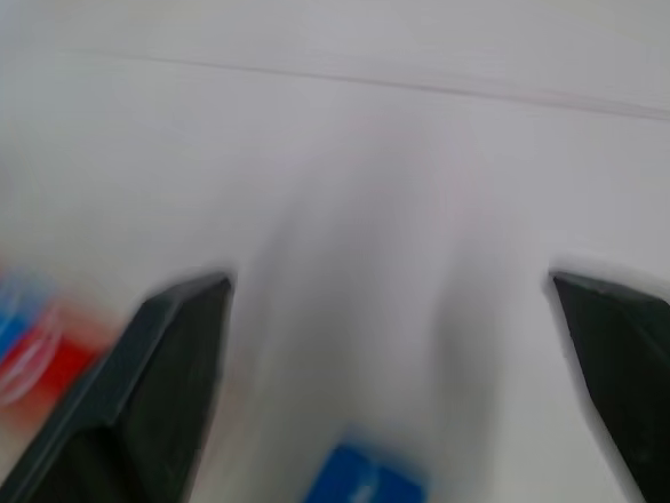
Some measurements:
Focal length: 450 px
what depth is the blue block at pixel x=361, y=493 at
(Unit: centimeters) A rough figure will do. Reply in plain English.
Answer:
Roughly 12 cm.
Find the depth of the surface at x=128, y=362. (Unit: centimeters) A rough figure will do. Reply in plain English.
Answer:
It's about 6 cm away.
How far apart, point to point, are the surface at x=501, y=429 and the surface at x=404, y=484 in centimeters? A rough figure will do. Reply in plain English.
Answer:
About 3 cm.
